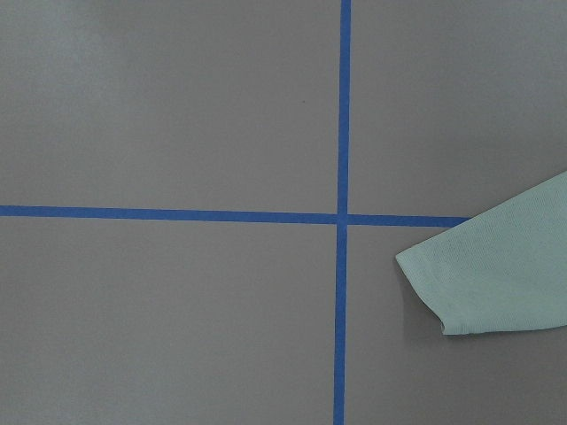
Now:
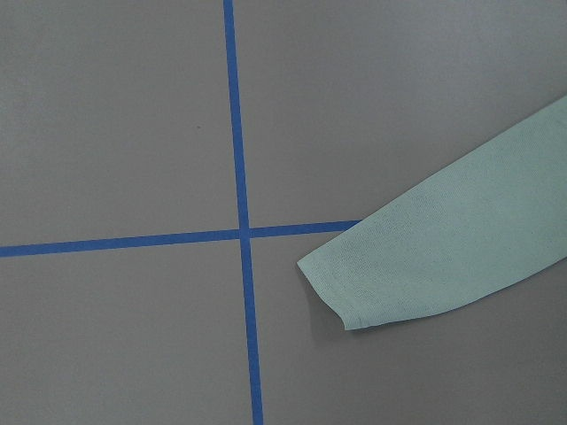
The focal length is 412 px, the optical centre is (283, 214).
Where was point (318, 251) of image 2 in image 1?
[420, 246]
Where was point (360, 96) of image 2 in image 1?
[482, 81]
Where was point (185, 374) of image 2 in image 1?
[269, 357]
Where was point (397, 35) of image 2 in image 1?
[531, 16]
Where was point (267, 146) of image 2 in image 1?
[374, 128]
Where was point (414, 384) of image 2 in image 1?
[509, 400]
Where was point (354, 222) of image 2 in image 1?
[462, 219]
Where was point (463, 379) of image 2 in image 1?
[565, 402]
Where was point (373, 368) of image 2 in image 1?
[466, 377]
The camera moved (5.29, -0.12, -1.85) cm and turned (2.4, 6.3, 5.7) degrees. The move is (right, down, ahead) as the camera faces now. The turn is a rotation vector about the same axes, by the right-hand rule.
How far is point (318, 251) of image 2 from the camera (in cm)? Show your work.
In image 1: (420, 246)
Lens distortion: small
Corrected for the turn = (420, 246) rotated by (-2.4, -6.3, -5.7) degrees = (375, 251)
Parallax in x = 375 - 318 = 57 px
Pixels from centre = 375 - 283 = 92 px
Depth = (focal length * move right - pixels from centre * move ahead) / parallax = (412 * 5.29 - 92 * (-1.85)) / 57 = (2179.48 - (-170.2)) / 57 = 2349.68 / 57 = 41.2 cm
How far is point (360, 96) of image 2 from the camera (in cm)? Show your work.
In image 1: (482, 81)
Lens distortion: small
Corrected for the turn = (482, 81) rotated by (-2.4, -6.3, -5.7) degrees = (414, 89)
Parallax in x = 414 - 360 = 54 px
Pixels from centre = 414 - 283 = 131 px
Depth = (focal length * move right - pixels from centre * move ahead) / parallax = (412 * 5.29 - 131 * (-1.85)) / 54 = (2179.48 - (-242.35)) / 54 = 2421.83 / 54 = 44.8 cm
